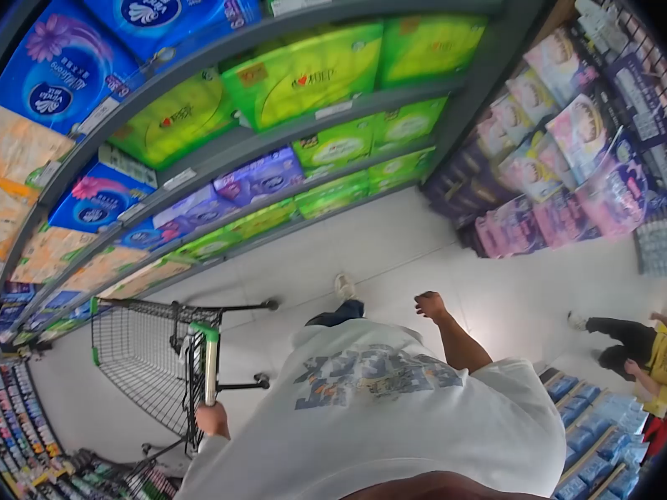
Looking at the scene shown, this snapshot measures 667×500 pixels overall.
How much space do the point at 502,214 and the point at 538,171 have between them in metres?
0.316

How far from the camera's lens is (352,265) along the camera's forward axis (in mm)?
1434

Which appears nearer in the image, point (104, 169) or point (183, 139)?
point (104, 169)

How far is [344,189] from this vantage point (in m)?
1.195

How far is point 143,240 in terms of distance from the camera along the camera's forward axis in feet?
2.684

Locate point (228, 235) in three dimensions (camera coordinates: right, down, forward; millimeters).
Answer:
(-503, -71, 1162)

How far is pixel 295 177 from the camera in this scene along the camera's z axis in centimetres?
88.9

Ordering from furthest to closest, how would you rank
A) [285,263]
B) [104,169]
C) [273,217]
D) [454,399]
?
[285,263], [273,217], [104,169], [454,399]

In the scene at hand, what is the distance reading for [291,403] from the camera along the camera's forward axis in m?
0.243

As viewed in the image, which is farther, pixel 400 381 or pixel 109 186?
pixel 109 186

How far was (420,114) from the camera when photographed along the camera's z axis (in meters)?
0.754

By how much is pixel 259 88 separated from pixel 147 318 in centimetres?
120.4

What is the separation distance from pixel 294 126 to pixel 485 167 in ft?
2.150

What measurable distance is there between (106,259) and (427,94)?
1401 mm

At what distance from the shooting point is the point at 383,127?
76.4 centimetres

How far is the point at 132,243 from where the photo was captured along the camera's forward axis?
0.800 metres

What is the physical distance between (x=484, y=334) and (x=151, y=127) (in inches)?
72.05

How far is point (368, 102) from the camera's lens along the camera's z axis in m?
0.612

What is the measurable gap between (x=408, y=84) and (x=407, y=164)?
553 mm

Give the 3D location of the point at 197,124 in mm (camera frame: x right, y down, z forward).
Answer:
(-345, -327, 536)

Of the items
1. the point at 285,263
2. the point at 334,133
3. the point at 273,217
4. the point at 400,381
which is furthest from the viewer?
the point at 285,263

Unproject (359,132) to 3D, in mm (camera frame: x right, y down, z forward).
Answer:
(88, -377, 762)

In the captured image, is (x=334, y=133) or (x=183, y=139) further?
(x=334, y=133)
